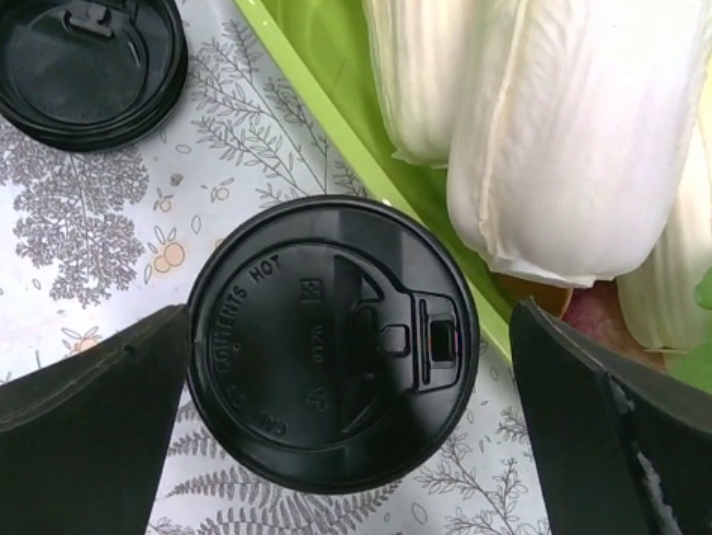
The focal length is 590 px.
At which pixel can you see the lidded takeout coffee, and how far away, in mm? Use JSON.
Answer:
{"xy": [322, 372], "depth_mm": 172}

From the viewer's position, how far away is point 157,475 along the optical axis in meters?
0.13

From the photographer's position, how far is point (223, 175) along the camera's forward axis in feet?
0.96

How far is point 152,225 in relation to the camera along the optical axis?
0.950 ft

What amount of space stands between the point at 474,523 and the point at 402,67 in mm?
210

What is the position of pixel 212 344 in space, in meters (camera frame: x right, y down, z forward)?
(-0.041, 0.022, 0.172)

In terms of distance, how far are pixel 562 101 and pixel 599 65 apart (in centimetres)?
1.3

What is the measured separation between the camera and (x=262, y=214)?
17.6 centimetres

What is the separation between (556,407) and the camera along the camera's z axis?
11.9cm

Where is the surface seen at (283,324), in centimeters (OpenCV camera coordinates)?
(-2.1, 1.6, 17.2)

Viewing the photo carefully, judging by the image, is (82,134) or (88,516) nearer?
(88,516)

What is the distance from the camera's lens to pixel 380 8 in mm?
234

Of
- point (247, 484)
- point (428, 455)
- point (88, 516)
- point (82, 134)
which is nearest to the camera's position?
point (88, 516)

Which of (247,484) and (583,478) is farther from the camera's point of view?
(247,484)

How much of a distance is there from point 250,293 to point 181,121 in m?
0.16

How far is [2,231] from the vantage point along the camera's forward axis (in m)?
0.29

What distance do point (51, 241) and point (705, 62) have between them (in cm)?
28.0

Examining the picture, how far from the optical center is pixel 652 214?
15.7 cm
